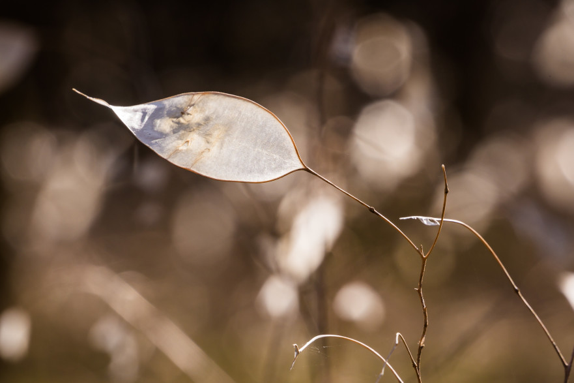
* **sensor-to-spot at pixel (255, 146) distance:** 4 inches
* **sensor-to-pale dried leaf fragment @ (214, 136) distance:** 5 inches
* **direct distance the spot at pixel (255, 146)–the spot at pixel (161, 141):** 1 inch
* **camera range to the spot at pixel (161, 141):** 4 inches
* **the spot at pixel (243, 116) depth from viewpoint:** 4 inches
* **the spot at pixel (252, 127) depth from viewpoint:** 4 inches
